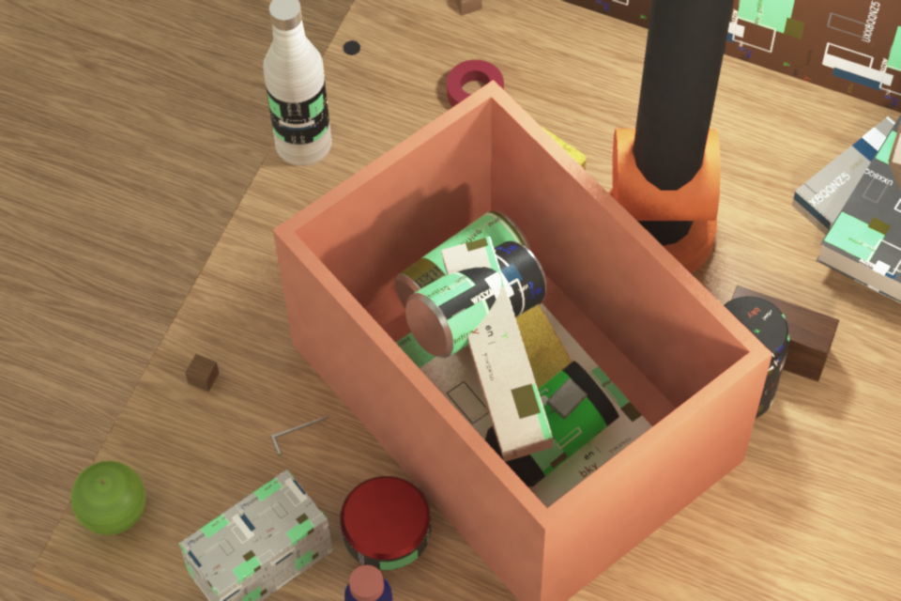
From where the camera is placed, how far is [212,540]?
1.84 metres

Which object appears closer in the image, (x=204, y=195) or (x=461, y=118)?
(x=461, y=118)

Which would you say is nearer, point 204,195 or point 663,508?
point 663,508

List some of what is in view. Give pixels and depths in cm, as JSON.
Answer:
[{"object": "block", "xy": [202, 372], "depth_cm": 198.5}, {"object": "can", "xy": [386, 522], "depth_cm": 189.0}]

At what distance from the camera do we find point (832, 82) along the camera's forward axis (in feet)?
7.08

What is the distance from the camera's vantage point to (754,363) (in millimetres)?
1759

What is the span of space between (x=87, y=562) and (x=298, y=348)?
295 millimetres

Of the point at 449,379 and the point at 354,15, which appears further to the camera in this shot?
the point at 354,15

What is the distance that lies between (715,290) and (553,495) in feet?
0.96

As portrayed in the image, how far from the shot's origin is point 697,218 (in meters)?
1.97

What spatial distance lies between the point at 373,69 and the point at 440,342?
47.0 cm

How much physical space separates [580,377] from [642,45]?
0.49 m

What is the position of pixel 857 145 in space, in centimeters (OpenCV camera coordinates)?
(42.2, -16.1, 209.9)

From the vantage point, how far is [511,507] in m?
1.73

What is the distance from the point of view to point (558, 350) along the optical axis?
1.95 m

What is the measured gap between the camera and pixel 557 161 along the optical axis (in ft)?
6.12

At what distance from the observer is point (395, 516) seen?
1893mm

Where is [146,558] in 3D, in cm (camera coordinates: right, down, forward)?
(-28.7, 24.4, 191.4)
